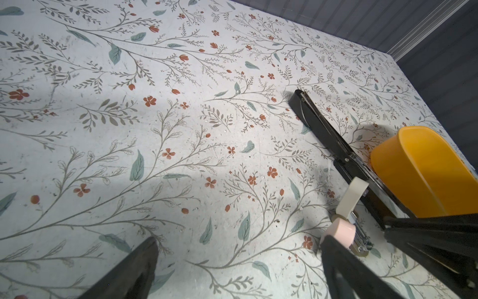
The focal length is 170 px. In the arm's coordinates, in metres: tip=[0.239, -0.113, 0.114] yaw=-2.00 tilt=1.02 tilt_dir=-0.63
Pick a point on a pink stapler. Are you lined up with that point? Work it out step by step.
Pink stapler: at (343, 230)
Going straight down, the gripper lands at: (208, 250)
Gap right in the picture ≈ 0.123 m
Gap up in the picture ≈ 0.013 m
Picture right, in the arm's axes = (cos(yaw), sin(yaw)) = (cos(-2.00), sin(-2.00)) = (-0.416, -0.909)
Picture up, in the arm's axes = (-sin(yaw), cos(yaw)) = (0.909, -0.416)
Move = gap right · picture right + gap up · picture up = 0.123 · (-0.416, -0.909) + 0.013 · (0.909, -0.416) = (-0.039, -0.117) m
New position = tip + move = (0.239, -0.113) + (-0.039, -0.117) = (0.200, -0.230) m
Length of the move = √((-0.039)² + (-0.117)²) = 0.123 m
Lined up (within 0.02 m)? 0.123 ≥ 0.02, so no
